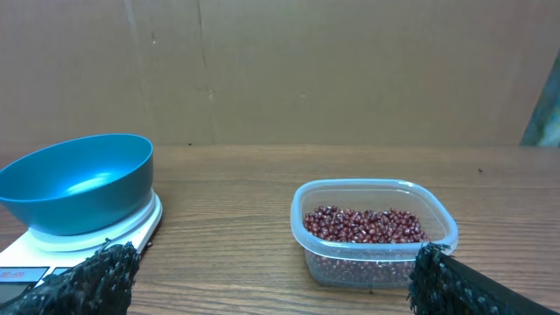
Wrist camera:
i need the depth for the scale seen at x=44, y=254
(Unit: cm) Digits only.

31.7

i need the depth for the blue bowl seen at x=82, y=179
(Unit: cm) Digits only.

40.8

For the scale seen at x=44, y=254, what's the left/right correction for the gripper (cm)?

left by 26.4

Figure out whether the blue bowl seen at x=82, y=179 lies left or right of the hand.

left

